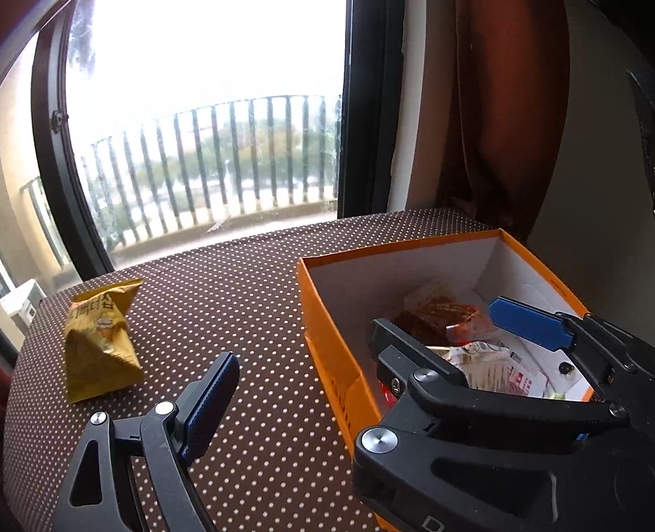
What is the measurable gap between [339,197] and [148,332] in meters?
0.570

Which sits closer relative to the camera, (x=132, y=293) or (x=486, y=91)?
(x=132, y=293)

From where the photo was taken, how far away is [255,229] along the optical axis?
0.700 m

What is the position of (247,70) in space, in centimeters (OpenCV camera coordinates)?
(-17.6, -43.8, 43.5)

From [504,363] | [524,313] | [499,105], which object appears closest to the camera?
[524,313]

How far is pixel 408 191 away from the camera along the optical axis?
0.594 metres

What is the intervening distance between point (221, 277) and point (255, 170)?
34.5cm

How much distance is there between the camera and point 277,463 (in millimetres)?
178

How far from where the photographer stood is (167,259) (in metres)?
0.409

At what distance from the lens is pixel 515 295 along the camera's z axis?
0.902 feet

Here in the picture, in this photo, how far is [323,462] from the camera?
182 mm

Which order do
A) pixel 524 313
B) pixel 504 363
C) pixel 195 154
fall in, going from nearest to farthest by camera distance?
pixel 524 313
pixel 504 363
pixel 195 154

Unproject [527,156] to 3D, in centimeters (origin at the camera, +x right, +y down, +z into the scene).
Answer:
(39.8, -22.9, 37.3)

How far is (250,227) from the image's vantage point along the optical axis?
693 millimetres

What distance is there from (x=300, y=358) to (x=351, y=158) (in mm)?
511

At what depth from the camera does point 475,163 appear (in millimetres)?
461

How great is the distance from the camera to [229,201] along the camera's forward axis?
0.625 meters

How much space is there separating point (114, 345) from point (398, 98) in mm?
691

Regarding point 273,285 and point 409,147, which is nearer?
point 273,285

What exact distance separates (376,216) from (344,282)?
31.4 cm

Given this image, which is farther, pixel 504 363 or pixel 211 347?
pixel 211 347

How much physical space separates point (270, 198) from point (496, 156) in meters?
0.553

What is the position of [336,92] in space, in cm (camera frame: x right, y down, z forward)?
(2.2, -42.9, 53.7)
